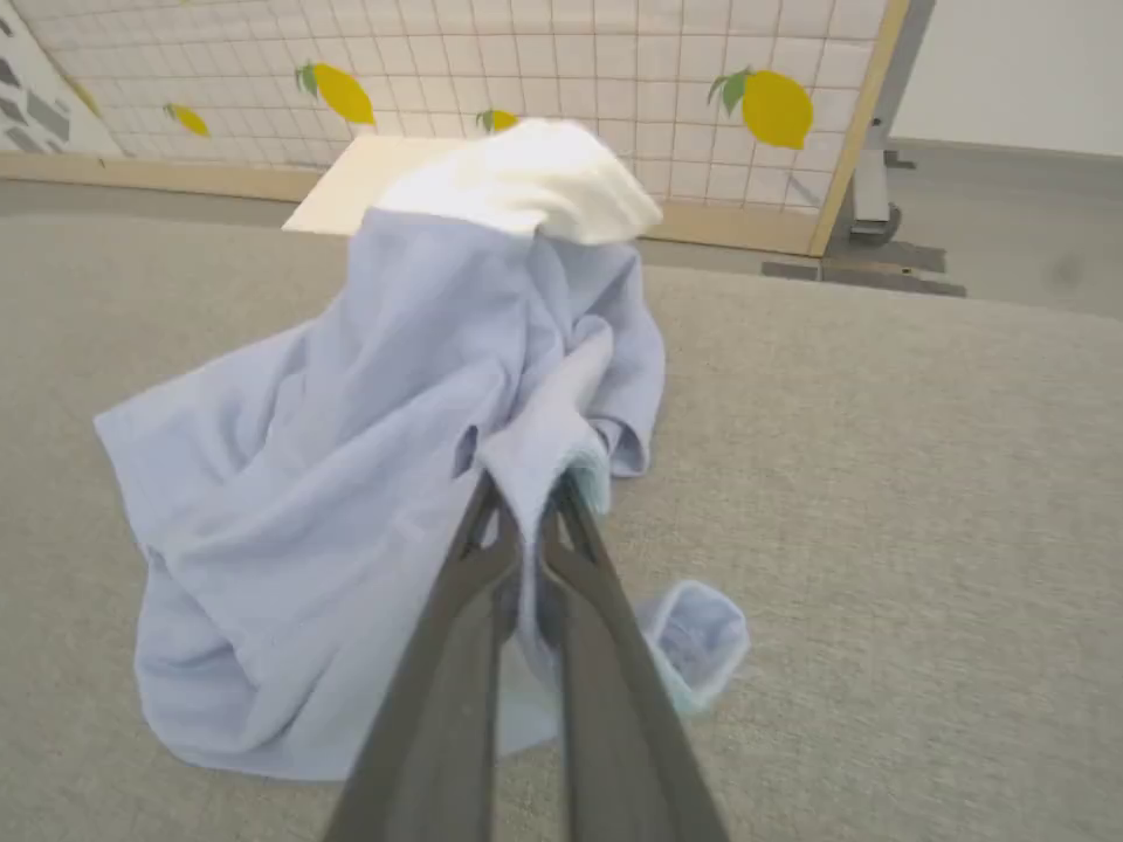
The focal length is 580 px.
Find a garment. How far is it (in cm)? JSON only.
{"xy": [481, 352], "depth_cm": 18.9}
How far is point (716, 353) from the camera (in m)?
0.28
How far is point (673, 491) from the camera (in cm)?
23.6
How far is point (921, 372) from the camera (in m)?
0.26
